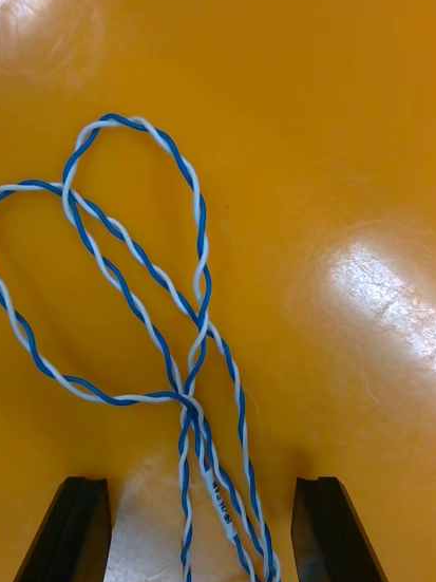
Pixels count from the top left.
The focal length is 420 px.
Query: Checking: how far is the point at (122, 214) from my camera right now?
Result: About 8.8 cm
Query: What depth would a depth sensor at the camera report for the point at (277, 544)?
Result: About 10.8 cm
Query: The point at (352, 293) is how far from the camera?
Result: About 9.6 cm
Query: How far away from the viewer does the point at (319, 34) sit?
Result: About 8.5 cm
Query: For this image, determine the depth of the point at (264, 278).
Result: About 9.4 cm
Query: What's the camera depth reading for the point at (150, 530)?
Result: About 10.4 cm
